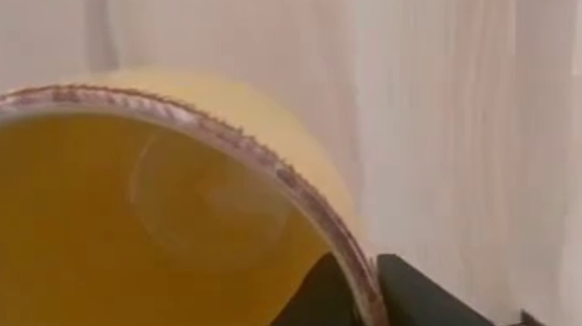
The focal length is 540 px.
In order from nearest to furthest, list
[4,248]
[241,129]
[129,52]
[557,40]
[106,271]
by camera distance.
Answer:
[241,129] < [4,248] < [106,271] < [129,52] < [557,40]

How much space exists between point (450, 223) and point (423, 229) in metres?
0.015

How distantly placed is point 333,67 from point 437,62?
53mm

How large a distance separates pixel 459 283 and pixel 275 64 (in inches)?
5.95

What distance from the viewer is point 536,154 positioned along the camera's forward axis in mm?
329

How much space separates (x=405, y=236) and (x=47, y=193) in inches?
7.57

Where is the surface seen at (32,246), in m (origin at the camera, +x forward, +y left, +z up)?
(0.126, 0.060, -0.020)

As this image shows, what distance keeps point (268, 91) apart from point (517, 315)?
19.1 centimetres

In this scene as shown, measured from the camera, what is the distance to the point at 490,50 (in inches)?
10.79

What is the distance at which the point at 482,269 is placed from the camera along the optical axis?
291 mm

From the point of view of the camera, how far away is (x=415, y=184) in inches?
10.88

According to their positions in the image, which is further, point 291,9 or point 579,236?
point 579,236

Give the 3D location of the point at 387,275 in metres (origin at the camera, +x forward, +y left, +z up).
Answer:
(0.092, -0.017, -0.019)

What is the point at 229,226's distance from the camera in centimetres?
15.5

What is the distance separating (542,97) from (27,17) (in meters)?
0.288

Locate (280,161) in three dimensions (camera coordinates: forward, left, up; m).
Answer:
(0.073, 0.001, 0.000)

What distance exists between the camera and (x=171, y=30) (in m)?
0.244

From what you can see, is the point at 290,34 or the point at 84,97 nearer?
the point at 84,97

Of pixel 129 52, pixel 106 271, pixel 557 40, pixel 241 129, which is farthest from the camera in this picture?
pixel 557 40

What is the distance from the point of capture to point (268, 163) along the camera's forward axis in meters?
0.073

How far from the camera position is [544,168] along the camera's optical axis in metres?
0.331

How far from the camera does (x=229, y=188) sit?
0.154 metres
